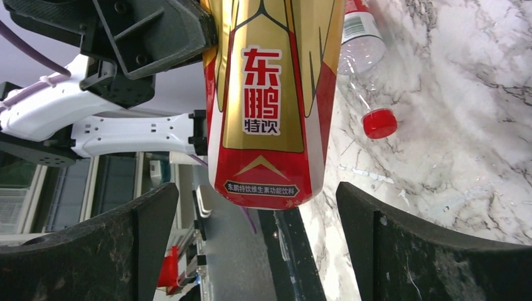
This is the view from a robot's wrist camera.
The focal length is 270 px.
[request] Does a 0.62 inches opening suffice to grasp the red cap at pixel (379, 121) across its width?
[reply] no
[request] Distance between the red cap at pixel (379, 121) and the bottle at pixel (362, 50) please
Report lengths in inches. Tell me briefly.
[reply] 4 inches
